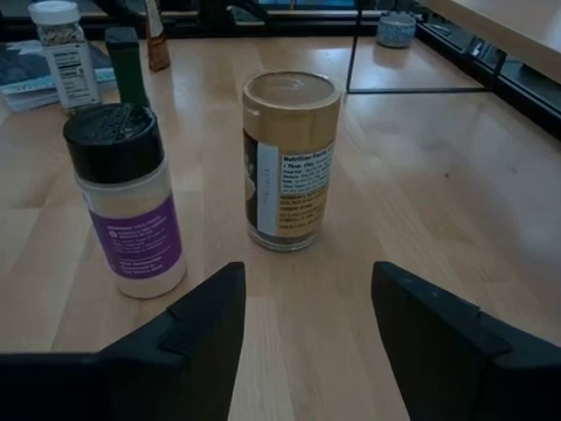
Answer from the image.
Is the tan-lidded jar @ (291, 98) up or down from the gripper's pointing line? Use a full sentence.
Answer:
To aim directly at the tan-lidded jar @ (291, 98), the end effector must shift, in its own frame, up.
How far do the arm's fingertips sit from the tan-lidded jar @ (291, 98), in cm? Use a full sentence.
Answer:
Right now, the tan-lidded jar @ (291, 98) is 14.2 centimeters from the gripper tips.
